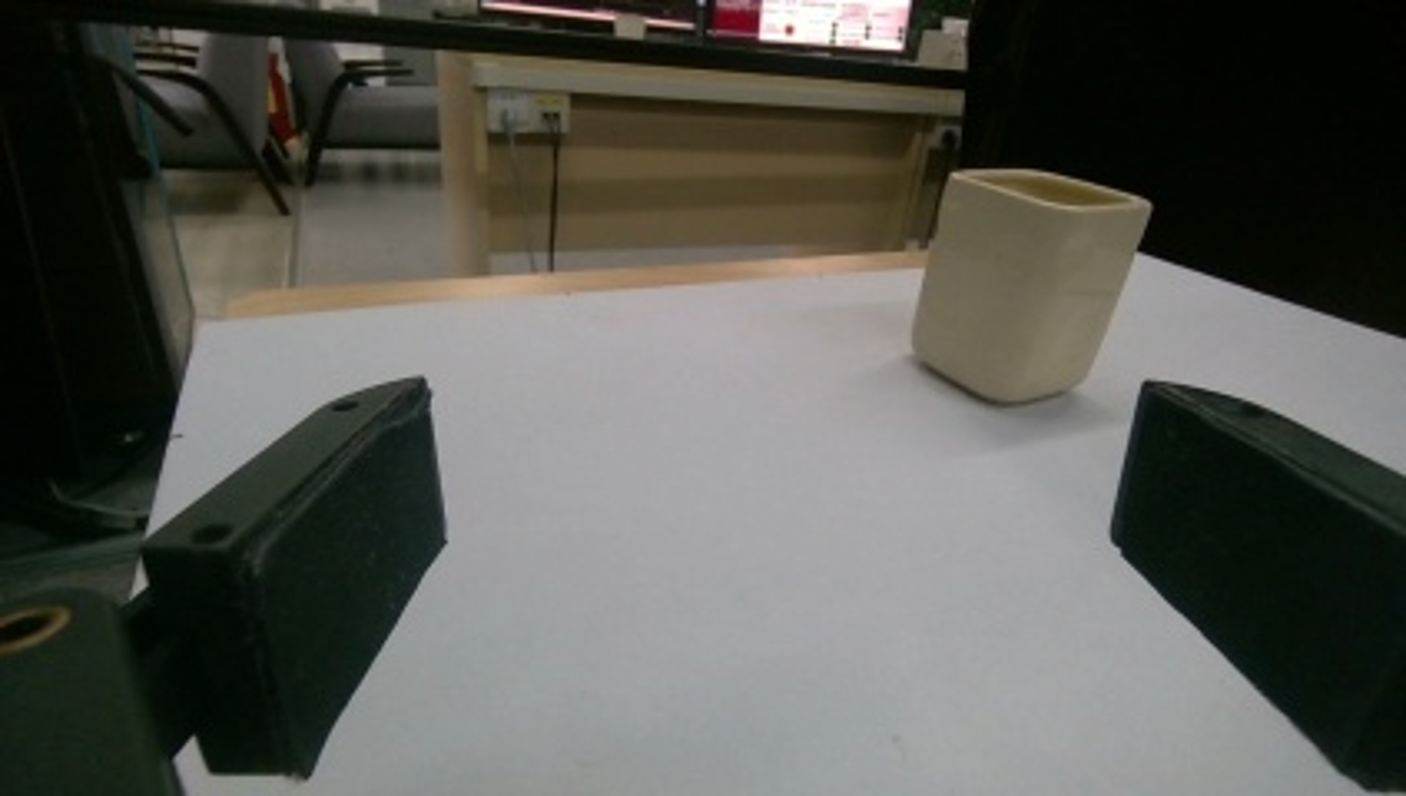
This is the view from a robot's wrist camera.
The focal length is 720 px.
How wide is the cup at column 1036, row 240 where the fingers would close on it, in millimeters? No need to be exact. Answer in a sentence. It measures about 96 mm.
